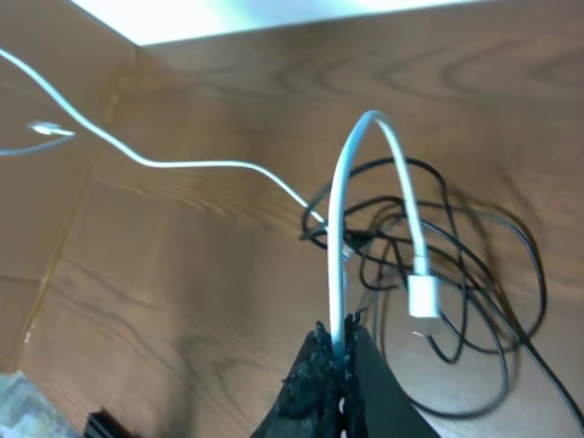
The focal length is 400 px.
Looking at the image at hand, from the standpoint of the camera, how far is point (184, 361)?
63.3 cm

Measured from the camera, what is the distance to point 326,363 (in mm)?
78

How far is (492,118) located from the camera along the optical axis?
43.4 cm

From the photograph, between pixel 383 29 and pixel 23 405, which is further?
pixel 23 405

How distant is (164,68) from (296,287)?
625 mm

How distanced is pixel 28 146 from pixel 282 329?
71.8 cm

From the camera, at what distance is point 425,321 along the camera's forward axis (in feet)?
1.395

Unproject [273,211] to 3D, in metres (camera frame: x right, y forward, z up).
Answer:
(-0.026, 0.601, 0.012)

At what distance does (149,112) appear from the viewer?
34.99 inches

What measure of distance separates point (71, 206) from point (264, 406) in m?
0.716

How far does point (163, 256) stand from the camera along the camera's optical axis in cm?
73.2

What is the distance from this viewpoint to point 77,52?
3.007ft

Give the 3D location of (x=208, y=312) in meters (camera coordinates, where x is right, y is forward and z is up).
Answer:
(-0.128, 0.629, -0.145)

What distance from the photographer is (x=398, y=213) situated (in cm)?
47.6

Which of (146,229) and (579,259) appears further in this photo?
(146,229)

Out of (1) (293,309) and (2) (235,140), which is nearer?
(1) (293,309)

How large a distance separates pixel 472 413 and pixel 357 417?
1.291ft

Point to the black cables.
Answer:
(475, 280)
